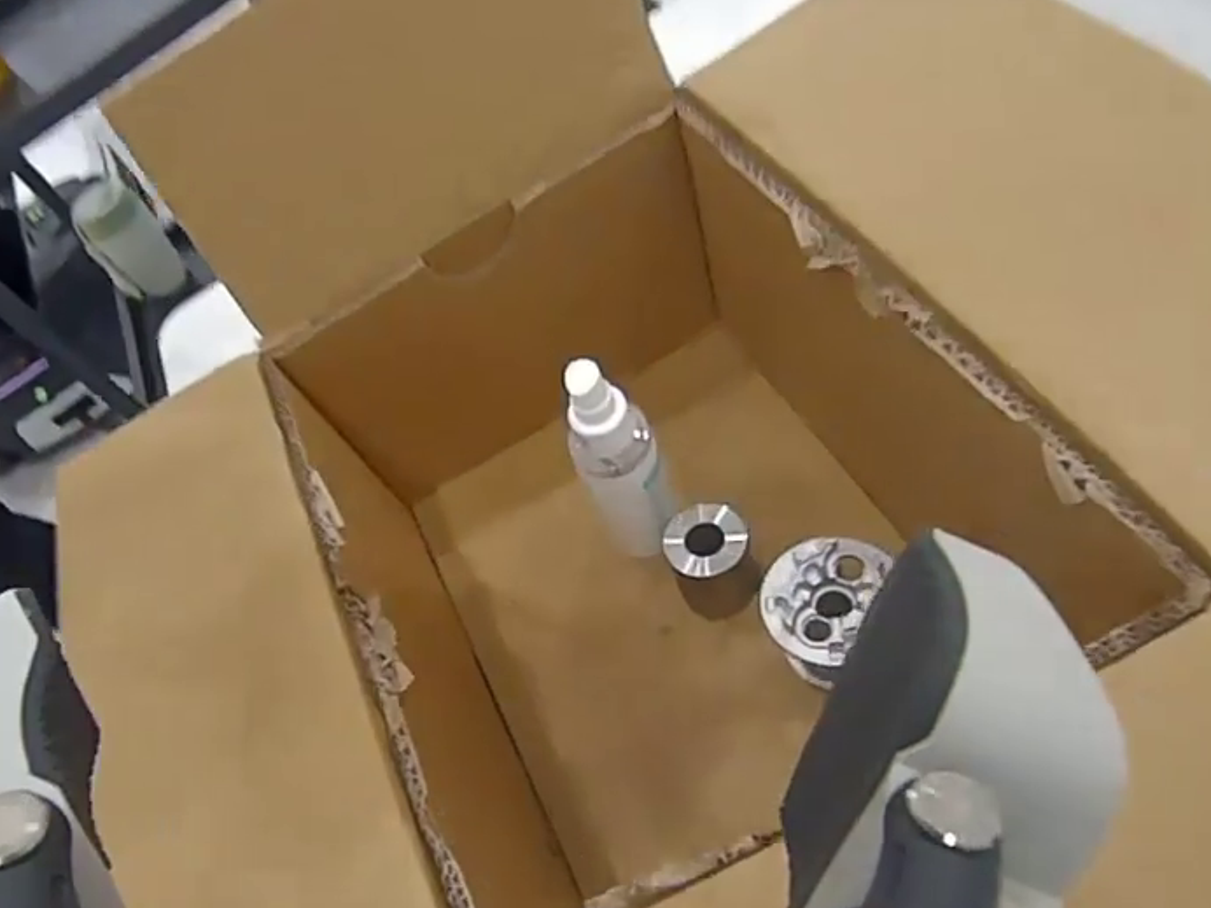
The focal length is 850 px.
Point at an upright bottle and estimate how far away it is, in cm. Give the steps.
Pixel: (609, 447)
Opposite edges: (578, 473), (655, 441)
Size in pixels = √((655 − 578)² + (473 − 441)²) = 83 px
True size ≈ 3.8 cm
Depth = focal length × true size / size in pixels = 850 × 3.8 / 83 = 38.9 cm
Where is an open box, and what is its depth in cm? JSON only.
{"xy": [1155, 252], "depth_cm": 25.6}
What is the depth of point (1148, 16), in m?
1.232
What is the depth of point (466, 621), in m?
0.472
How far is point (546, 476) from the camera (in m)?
0.497
